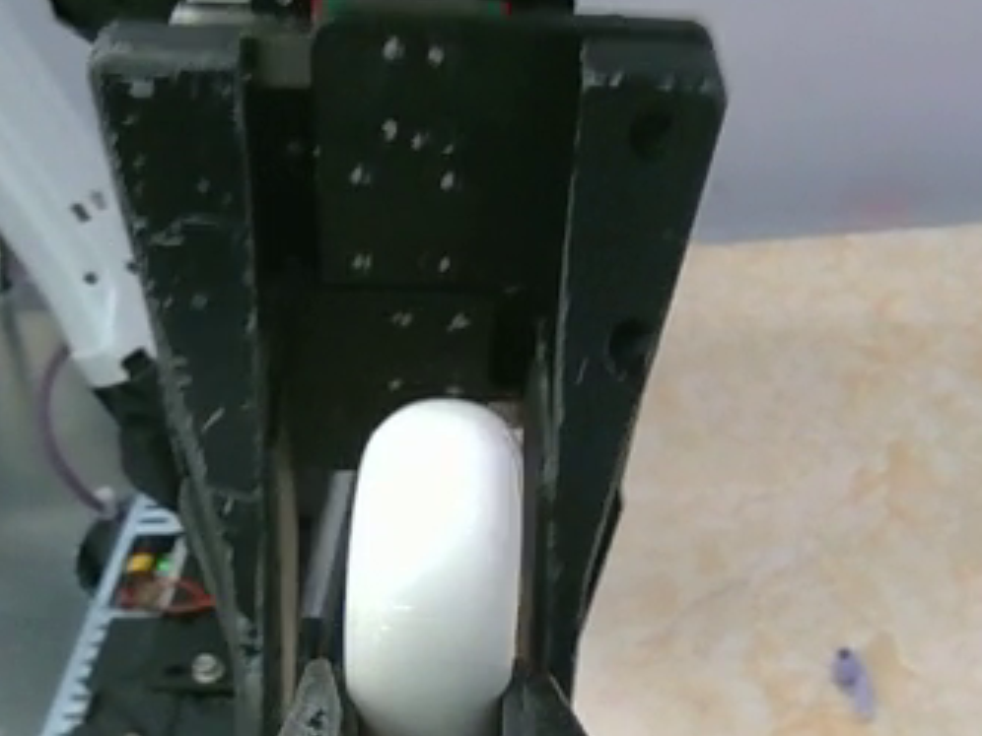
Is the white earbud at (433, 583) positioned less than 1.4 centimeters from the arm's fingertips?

no

